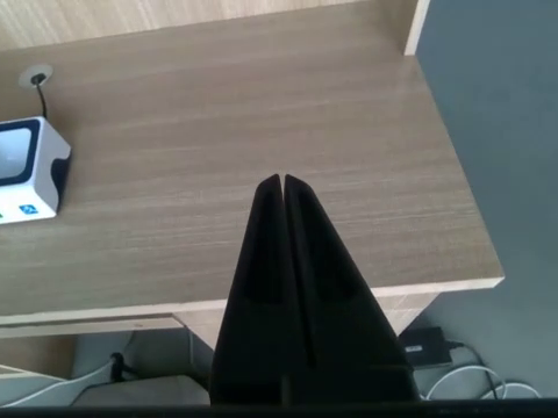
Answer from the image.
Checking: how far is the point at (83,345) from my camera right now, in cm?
It's 105.1 centimetres away.
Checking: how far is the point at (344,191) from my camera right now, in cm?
It's 44.7 centimetres away.
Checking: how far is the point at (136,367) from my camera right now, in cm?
It's 101.0 centimetres away.
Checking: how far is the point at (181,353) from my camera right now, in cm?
It's 102.3 centimetres away.
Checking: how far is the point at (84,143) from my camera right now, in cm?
It's 50.8 centimetres away.
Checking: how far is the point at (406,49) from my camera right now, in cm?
It's 54.6 centimetres away.
